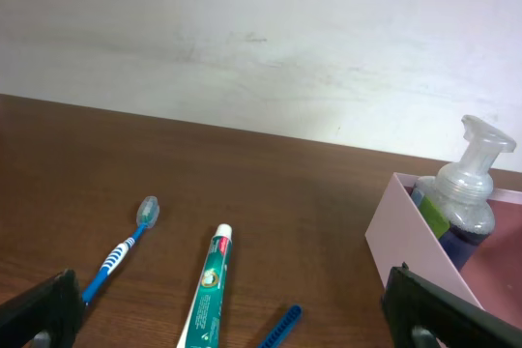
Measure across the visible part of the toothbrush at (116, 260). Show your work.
True span ≈ 13.0 cm
Edge pixels: (88, 305), (157, 199)
Apparent span = √((157 − 88)² + (305 − 199)²) = 126 px
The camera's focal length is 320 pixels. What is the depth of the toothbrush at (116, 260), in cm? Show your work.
Distance from the camera = focal length × true span / apparent span = 320 × 13.0 / 126 = 33.0 cm
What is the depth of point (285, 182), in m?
0.477
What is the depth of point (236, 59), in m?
0.560
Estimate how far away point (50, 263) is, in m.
0.296
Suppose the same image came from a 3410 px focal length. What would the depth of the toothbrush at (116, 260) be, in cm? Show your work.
Distance from the camera = focal length × true span / apparent span = 3410 × 13.0 / 126 = 351.8 cm
